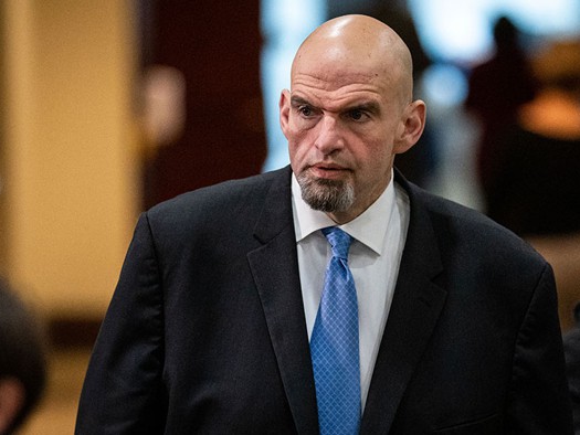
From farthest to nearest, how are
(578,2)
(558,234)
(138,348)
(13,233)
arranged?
(578,2) > (13,233) > (558,234) > (138,348)

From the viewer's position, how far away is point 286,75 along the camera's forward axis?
78.4ft

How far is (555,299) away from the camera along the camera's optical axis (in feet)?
21.1

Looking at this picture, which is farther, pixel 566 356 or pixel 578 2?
pixel 578 2

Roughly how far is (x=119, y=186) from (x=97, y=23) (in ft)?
3.30

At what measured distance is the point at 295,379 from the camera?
239 inches

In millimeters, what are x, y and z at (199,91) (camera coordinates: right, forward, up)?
(-629, 22345, 878)

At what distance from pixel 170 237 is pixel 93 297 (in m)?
13.3

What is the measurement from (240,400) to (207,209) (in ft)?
1.63

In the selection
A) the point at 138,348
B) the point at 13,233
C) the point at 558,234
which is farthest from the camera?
the point at 13,233

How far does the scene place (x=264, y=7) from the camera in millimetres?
23735

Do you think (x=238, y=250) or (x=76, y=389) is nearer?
(x=238, y=250)

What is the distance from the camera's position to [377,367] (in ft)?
20.1

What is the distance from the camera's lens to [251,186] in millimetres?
6559

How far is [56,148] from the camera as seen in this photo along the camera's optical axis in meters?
19.6

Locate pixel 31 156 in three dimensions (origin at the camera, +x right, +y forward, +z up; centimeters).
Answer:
(-156, 1941, 37)

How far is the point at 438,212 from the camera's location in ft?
21.6

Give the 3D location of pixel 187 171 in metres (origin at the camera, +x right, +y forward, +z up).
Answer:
(-0.72, 22.61, 0.32)

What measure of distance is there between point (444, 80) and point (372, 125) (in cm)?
1904

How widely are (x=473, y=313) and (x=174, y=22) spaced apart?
52.5ft

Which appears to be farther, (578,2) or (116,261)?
(578,2)

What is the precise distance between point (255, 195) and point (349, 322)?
47cm

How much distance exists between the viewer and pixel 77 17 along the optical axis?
1971 centimetres
